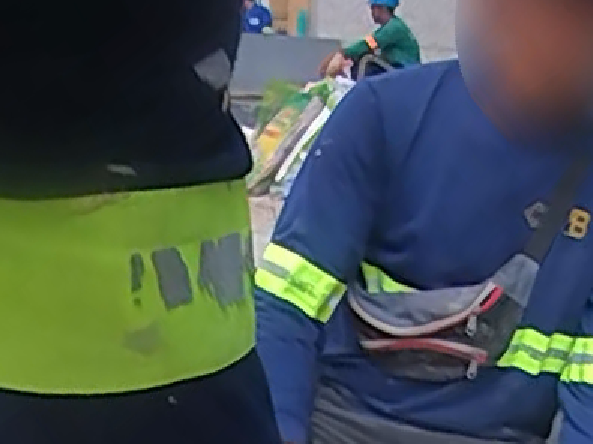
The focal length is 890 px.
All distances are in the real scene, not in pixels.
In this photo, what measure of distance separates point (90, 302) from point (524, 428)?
92.5 centimetres

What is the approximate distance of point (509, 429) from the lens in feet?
3.472

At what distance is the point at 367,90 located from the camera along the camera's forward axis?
973mm

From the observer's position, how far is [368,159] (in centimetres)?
99.5

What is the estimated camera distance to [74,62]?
0.745 ft

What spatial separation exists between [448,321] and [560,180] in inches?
7.78

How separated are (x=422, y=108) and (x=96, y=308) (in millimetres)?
827

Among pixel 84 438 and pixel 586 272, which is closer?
pixel 84 438

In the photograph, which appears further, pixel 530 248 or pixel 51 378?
pixel 530 248

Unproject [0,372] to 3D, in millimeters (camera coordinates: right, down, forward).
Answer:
(-74, 38, 232)

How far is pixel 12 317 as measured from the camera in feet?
0.743

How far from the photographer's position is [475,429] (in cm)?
104.5

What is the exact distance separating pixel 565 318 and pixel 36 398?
84.1 centimetres

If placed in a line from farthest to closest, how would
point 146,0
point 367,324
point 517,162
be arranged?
point 367,324
point 517,162
point 146,0

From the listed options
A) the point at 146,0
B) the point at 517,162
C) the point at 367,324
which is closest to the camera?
the point at 146,0

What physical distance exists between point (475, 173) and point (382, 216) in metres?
0.118

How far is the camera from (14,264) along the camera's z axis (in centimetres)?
22.4

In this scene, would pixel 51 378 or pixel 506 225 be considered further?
pixel 506 225

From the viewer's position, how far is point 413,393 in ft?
3.427

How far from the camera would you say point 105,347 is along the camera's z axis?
0.225 meters

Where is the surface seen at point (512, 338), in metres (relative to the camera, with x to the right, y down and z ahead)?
(0.243, 0.131, 0.986)

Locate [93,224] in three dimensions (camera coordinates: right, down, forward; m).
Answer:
(-0.049, 0.000, 0.220)

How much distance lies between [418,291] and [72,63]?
0.802 meters
